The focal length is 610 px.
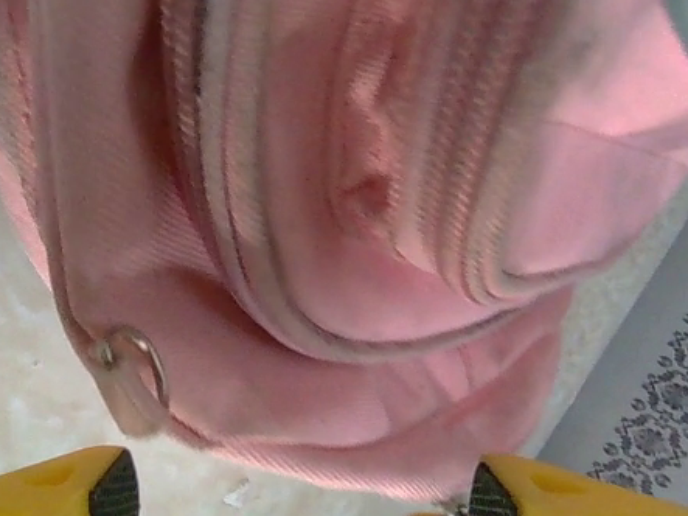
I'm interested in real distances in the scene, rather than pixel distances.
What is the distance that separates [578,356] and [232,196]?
57.9 centimetres

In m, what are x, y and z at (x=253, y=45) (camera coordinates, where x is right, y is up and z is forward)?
(-0.011, 0.025, 0.070)

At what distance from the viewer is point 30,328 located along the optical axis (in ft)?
0.492

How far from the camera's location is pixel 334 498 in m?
0.329

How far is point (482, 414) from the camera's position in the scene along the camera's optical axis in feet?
0.614

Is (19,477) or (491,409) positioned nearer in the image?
(19,477)

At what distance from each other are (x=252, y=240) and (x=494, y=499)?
47 mm

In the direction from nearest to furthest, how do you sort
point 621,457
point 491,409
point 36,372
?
point 36,372
point 491,409
point 621,457

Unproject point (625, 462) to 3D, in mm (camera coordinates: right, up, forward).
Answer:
(310, -226, 699)

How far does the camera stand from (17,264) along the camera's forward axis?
0.460 ft

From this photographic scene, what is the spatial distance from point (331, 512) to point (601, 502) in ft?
0.925

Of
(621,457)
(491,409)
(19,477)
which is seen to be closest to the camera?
(19,477)

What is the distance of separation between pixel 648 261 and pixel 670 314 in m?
0.139

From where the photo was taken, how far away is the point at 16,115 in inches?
2.74

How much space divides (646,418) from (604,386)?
54mm

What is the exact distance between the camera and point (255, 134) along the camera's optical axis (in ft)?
0.251

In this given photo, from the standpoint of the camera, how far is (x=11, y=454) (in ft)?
0.529

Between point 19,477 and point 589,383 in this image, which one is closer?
point 19,477

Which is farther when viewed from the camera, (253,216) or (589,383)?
(589,383)

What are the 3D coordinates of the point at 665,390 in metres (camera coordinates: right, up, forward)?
(0.361, -0.150, 0.715)

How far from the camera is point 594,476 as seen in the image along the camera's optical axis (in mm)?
704

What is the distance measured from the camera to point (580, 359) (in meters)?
0.610

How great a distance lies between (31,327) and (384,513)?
0.302m
